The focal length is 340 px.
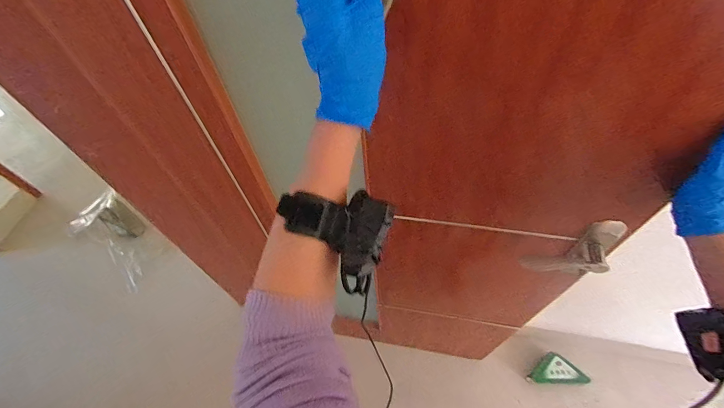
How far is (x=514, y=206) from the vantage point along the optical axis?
557 millimetres

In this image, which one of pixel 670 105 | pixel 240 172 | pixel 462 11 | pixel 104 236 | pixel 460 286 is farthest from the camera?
pixel 104 236

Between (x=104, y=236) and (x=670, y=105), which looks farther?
(x=104, y=236)

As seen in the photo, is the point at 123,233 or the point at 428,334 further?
the point at 123,233

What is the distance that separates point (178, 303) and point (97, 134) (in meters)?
1.776

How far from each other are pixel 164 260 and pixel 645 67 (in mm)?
2336

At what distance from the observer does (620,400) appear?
129.7 cm

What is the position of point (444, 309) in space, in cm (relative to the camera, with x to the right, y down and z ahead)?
(23.9, 30.7, 99.1)

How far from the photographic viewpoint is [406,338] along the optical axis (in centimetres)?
151.6

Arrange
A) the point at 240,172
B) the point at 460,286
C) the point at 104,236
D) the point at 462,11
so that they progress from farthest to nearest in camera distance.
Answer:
the point at 104,236 → the point at 460,286 → the point at 240,172 → the point at 462,11

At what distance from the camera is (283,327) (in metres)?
0.277

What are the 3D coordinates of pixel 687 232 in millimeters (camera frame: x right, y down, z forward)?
(399, 35, 419)

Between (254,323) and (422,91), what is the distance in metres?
0.297

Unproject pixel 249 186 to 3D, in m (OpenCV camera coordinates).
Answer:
(-0.209, -0.032, 0.632)

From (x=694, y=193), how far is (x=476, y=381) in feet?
4.209

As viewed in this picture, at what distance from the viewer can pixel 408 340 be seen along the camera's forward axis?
1512 mm

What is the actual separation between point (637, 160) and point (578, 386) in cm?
131.7

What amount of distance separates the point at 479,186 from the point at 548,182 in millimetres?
98

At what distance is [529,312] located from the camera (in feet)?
3.015

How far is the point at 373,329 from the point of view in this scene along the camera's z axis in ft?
5.002

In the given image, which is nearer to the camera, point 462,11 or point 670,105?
point 462,11

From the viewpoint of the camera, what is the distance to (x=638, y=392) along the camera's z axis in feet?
4.208

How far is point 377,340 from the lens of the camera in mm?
1504
